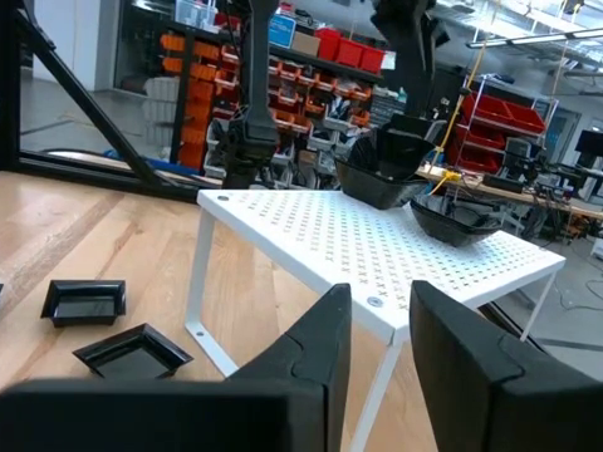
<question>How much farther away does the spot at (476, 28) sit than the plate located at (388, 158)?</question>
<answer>Roughly 390.0 cm.</answer>
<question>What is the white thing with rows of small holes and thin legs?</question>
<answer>It is a small raised rack or shelf with a perforated top.</answer>
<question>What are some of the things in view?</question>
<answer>Black dishes, black bowls, a white rack, a wooden tabletop, storage bins, robot arms</answer>
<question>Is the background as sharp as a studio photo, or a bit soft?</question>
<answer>A bit soft</answer>
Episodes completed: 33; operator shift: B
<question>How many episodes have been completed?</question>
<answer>33 episodes</answer>
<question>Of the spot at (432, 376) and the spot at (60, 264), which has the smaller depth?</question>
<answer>The spot at (432, 376).</answer>
